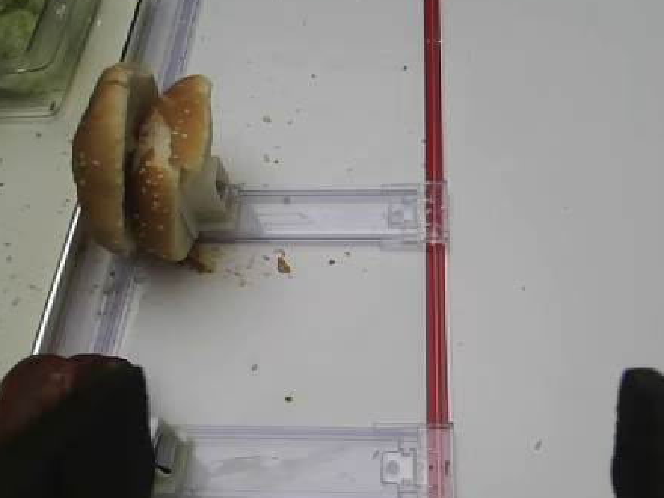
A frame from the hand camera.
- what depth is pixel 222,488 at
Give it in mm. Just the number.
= 334
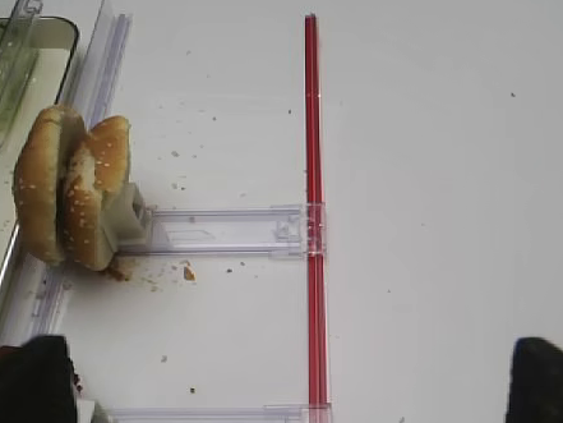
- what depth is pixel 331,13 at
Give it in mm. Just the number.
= 544
